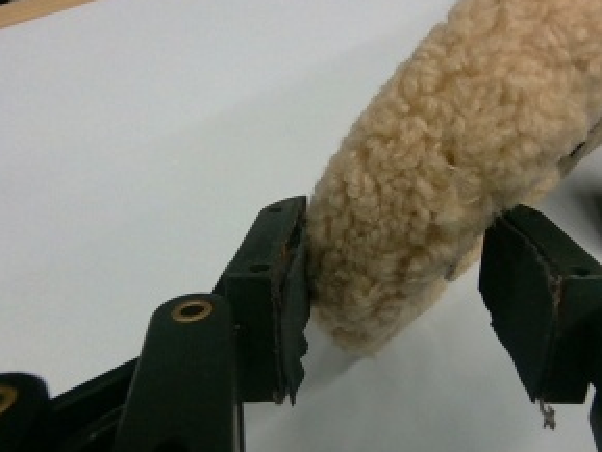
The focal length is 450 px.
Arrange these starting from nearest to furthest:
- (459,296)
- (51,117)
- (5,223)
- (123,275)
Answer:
(459,296)
(123,275)
(5,223)
(51,117)

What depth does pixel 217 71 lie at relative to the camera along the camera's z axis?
276 millimetres

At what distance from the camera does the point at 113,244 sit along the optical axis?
19.9cm

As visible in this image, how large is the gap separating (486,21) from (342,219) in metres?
0.047

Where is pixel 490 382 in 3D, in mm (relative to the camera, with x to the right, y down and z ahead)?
(64, 53, 146)

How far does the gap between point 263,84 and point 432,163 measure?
7.87 inches

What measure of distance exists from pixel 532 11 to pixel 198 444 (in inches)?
3.44

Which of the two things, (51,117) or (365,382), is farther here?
(51,117)

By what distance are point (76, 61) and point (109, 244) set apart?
154 millimetres

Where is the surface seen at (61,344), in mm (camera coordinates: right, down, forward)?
(-84, 42, 171)

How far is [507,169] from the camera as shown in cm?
8.0

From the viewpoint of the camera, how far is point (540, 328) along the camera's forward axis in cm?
7.5

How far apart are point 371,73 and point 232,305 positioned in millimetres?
221

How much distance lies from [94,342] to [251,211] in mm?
78

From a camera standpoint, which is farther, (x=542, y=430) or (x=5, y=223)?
(x=5, y=223)

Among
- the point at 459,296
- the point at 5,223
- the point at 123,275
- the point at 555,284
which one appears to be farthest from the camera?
the point at 5,223

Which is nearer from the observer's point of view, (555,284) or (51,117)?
(555,284)

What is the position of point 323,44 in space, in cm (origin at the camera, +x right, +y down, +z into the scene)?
(1.5, -11.6, 28.9)

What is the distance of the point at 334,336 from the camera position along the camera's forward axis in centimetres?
11.6

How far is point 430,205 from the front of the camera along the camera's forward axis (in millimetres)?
85

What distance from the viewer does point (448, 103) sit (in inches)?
3.24

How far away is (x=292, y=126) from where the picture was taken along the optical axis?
9.46 inches

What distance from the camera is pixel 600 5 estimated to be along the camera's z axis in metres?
0.074
